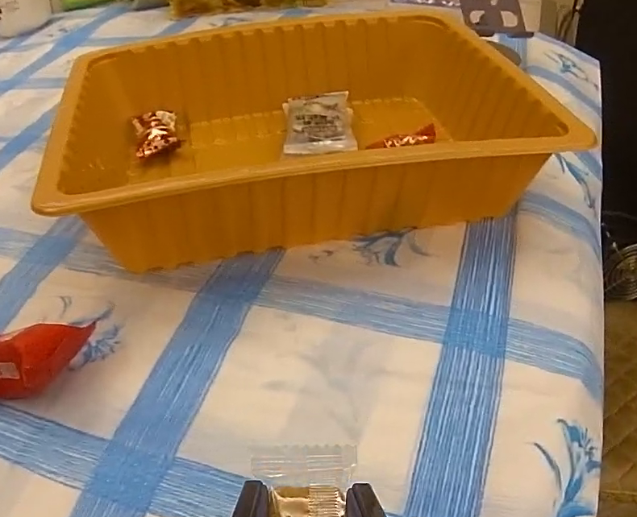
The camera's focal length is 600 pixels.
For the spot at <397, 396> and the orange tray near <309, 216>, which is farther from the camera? The orange tray near <309, 216>
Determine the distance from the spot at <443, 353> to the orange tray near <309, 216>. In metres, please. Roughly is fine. Around 0.10m
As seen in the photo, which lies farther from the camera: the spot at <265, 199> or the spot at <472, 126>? The spot at <472, 126>
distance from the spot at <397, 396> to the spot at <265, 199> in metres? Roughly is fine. Around 0.11m
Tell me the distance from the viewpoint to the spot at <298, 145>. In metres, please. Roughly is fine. Around 0.36m
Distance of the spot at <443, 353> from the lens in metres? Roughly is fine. Around 0.26m
